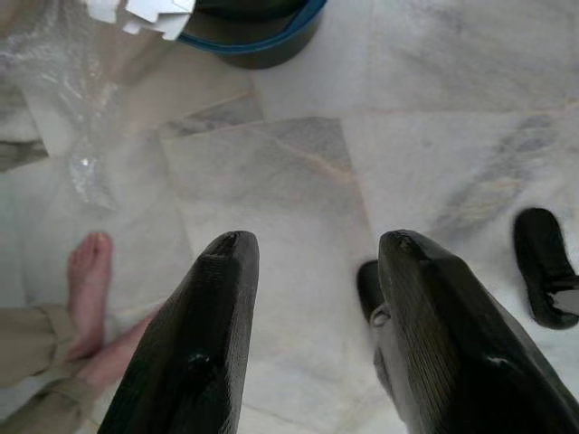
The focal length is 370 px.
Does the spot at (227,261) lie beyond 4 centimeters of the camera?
yep
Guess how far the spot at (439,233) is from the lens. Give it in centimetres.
62.0
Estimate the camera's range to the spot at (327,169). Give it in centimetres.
63.6
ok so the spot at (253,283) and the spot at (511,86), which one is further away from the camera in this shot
spot at (511,86)
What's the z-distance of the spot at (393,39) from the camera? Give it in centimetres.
61.8
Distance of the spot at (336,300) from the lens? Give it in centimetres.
63.9
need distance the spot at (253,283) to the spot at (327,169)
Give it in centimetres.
55.2
